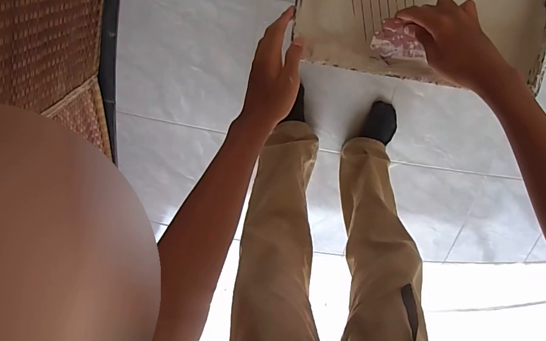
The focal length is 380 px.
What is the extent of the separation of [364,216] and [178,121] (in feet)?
1.996

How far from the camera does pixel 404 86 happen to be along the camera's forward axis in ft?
3.193

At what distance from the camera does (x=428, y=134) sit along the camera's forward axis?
1.036m

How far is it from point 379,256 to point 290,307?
0.715 ft

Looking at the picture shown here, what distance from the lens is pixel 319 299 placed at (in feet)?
4.892

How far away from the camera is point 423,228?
1.201 metres

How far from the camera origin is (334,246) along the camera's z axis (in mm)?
1296

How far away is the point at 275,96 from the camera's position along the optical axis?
43.6 cm

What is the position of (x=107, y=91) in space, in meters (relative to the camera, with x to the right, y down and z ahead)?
(-0.537, -0.229, 1.101)

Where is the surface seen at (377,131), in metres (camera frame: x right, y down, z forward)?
(0.295, -0.109, 1.035)

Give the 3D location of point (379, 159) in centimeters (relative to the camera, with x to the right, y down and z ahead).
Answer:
(28.5, -2.5, 98.1)

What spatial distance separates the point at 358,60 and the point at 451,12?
157mm

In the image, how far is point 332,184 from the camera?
1.140m

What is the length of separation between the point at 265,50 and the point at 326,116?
0.599 metres

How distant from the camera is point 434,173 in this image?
3.620 ft

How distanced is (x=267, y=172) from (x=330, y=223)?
414 mm

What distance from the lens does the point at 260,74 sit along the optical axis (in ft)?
1.495
